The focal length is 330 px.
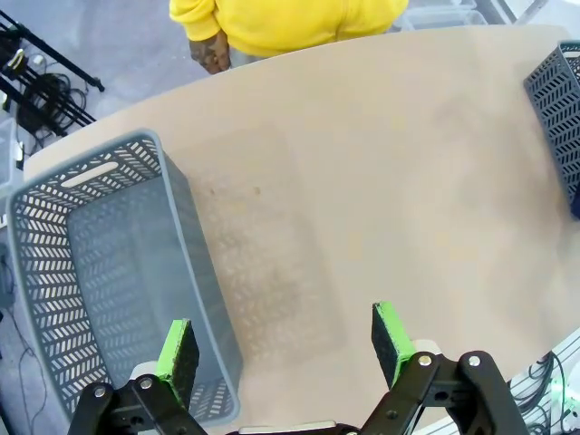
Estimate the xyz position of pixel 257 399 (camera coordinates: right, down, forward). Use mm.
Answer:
(-41, 238, 394)

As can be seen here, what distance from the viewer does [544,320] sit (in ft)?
1.341

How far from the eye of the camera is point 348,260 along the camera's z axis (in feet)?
1.370

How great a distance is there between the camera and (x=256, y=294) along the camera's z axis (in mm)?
410

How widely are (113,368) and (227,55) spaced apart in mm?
597

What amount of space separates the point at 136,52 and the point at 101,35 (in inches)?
12.63

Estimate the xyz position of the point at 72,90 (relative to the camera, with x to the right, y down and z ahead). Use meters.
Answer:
(-1.144, -0.692, 1.374)

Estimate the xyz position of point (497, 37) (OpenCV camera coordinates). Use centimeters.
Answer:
(39.9, -34.8, 46.1)

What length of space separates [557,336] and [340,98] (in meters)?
0.547

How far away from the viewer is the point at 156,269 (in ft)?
1.334

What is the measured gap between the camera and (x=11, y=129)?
47.34 inches

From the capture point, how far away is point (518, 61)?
0.457 metres

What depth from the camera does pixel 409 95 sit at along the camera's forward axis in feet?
1.451

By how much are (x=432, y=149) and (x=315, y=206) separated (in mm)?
192

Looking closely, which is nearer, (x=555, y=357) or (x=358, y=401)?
(x=358, y=401)

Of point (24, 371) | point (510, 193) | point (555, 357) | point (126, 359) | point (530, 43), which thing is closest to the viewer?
point (126, 359)

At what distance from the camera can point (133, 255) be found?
0.408m

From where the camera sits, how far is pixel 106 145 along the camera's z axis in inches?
11.78

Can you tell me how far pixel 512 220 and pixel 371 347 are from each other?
29.1 cm

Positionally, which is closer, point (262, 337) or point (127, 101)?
point (262, 337)

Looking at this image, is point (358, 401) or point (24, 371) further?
point (24, 371)

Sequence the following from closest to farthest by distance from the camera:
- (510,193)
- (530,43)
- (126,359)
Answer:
(126,359), (510,193), (530,43)

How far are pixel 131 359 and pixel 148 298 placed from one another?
94mm
